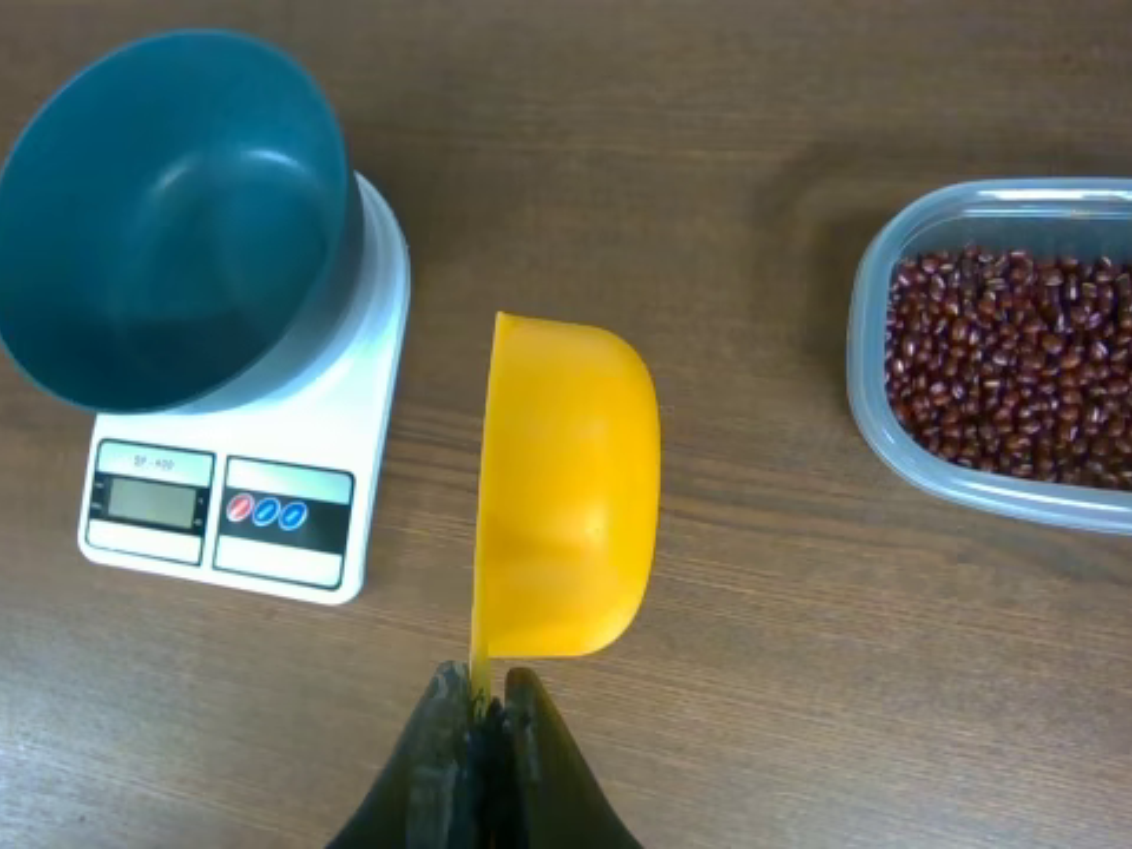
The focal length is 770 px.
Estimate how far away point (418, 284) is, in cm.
39.7
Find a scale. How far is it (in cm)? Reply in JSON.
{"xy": [229, 491], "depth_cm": 37.2}
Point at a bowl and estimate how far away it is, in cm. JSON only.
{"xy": [1126, 220], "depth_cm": 27.4}
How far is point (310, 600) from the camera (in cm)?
35.9
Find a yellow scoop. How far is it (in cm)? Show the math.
Pixel: (564, 543)
Endpoints: (557, 654), (580, 325)
Size in pixels = √((580 − 557)² + (654 − 325)²) = 330 px
True size ≈ 4.6 cm
Depth = focal length × true size ÷ size in pixels = 770 × 4.6 ÷ 330 = 10.7 cm
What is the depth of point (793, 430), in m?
0.34
